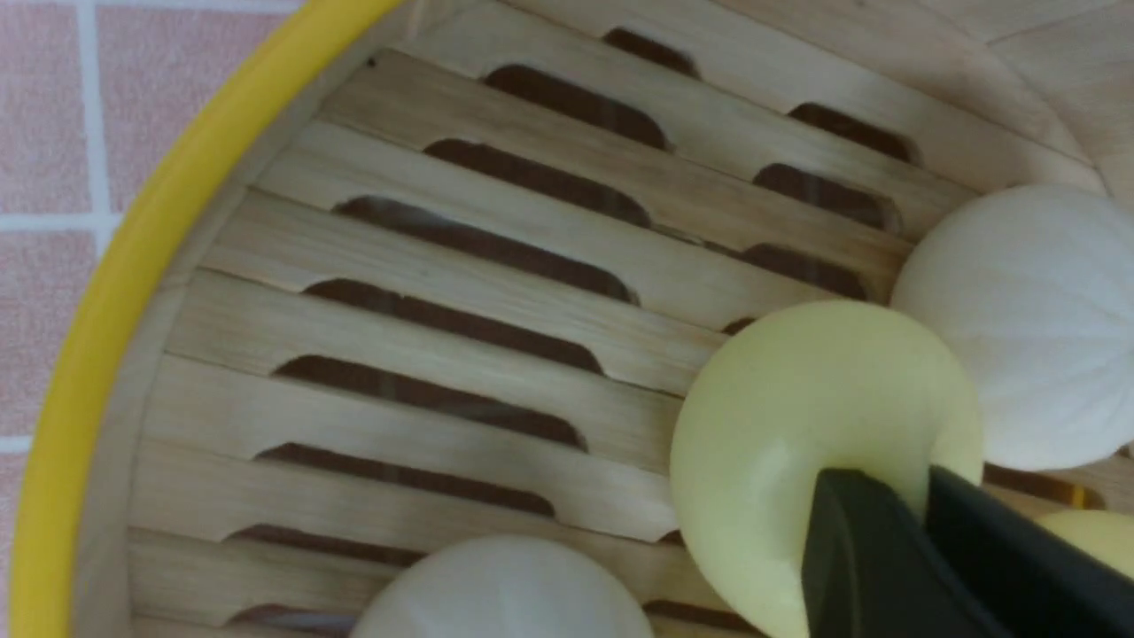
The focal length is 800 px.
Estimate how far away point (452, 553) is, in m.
0.130
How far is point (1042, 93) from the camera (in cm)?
16.6
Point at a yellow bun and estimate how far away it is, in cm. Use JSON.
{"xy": [796, 417], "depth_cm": 11.0}
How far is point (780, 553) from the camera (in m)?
0.111
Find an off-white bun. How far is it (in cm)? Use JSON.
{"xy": [1020, 311], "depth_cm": 13.7}
